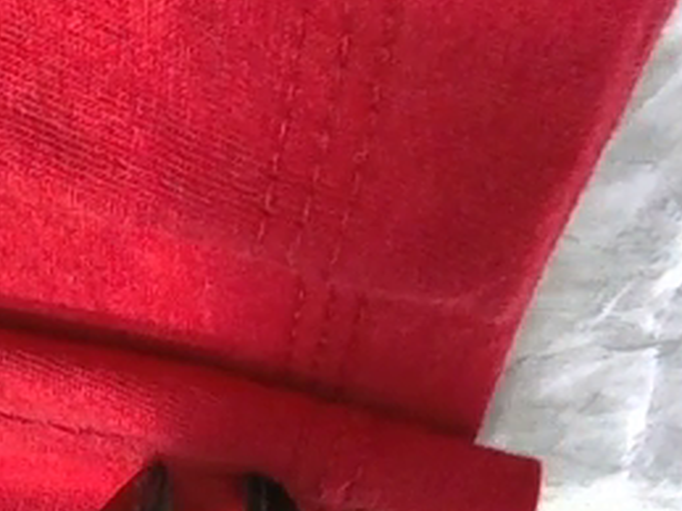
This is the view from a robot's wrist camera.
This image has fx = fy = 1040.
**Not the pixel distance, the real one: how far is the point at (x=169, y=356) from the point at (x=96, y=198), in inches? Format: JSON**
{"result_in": 1.1}

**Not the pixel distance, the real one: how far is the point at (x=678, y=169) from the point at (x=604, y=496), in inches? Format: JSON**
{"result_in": 2.3}

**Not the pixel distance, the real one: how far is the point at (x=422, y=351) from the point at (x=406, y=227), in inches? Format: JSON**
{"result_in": 0.9}

